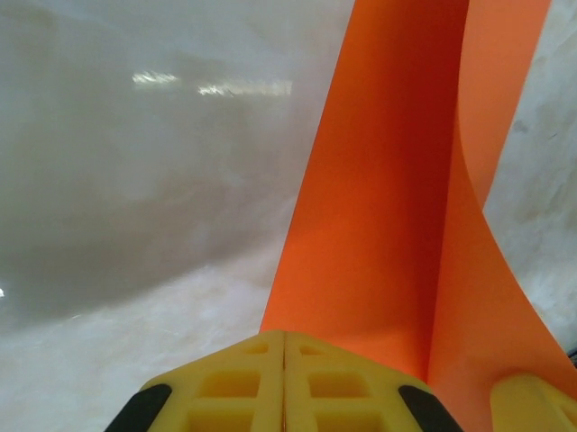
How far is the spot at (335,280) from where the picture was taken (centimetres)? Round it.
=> 14 centimetres
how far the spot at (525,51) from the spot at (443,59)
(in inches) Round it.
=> 2 inches
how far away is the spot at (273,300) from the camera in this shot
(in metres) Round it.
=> 0.13 metres
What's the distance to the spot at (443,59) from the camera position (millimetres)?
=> 131 millimetres
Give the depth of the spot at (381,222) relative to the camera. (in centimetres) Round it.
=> 14 centimetres
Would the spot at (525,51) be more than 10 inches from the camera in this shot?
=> No
